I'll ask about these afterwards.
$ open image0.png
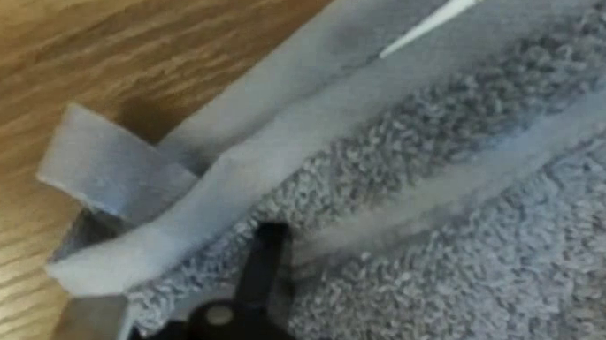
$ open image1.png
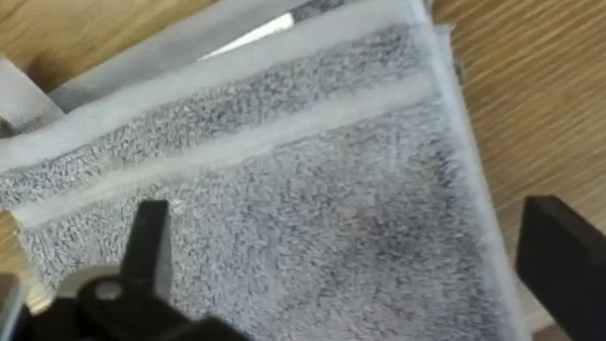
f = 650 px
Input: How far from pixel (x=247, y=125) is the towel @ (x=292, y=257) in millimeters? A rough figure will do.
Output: about 62 mm
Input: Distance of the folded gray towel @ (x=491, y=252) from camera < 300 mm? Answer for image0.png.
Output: yes
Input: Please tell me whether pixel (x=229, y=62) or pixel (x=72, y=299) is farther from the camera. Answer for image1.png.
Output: pixel (x=229, y=62)
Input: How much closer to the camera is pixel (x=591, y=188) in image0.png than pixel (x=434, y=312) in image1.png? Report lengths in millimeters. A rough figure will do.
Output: 136 mm
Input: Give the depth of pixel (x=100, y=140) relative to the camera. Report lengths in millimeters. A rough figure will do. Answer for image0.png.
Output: about 152 mm
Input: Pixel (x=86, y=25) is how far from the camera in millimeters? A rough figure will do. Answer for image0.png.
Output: about 155 mm
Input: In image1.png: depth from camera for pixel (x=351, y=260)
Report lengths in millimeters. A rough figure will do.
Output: about 279 mm
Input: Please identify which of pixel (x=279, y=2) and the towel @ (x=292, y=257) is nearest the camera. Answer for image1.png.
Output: pixel (x=279, y=2)
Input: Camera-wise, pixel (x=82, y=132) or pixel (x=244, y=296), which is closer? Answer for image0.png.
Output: pixel (x=244, y=296)
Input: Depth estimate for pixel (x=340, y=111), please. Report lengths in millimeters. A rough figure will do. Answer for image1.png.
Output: about 253 mm
